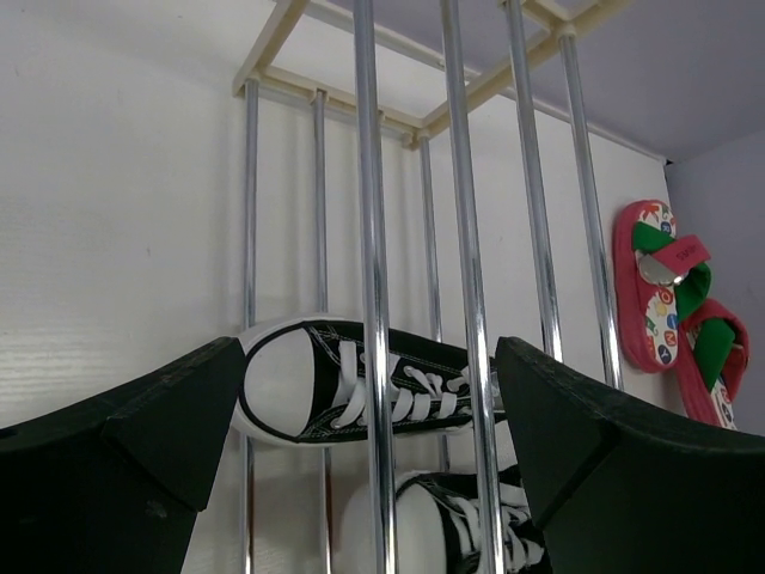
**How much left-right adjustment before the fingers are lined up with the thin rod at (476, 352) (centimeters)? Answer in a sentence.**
The lateral offset of the thin rod at (476, 352) from the gripper fingertips is 4.6 centimetres to the right.

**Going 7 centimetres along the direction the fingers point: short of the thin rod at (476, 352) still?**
no

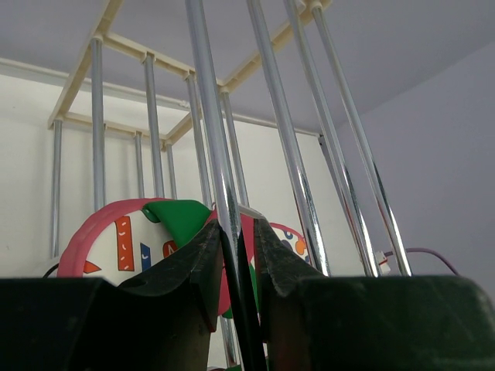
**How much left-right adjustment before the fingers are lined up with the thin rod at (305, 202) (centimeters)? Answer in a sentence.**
The lateral offset of the thin rod at (305, 202) from the gripper fingertips is 3.7 centimetres to the right.

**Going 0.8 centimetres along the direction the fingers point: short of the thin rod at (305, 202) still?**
yes

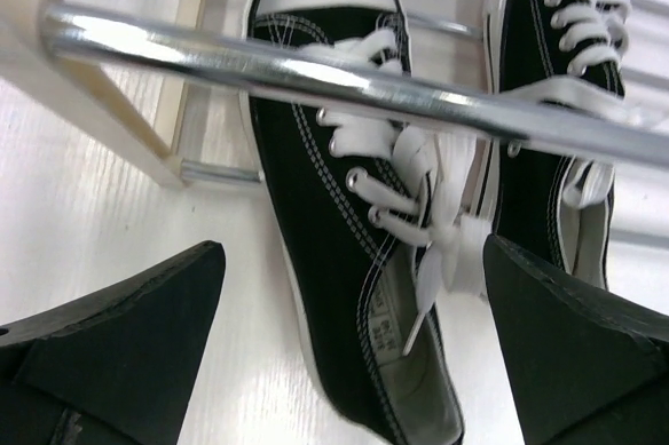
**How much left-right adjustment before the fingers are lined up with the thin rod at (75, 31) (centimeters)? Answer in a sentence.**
The lateral offset of the thin rod at (75, 31) from the gripper fingertips is 4.6 centimetres to the left.

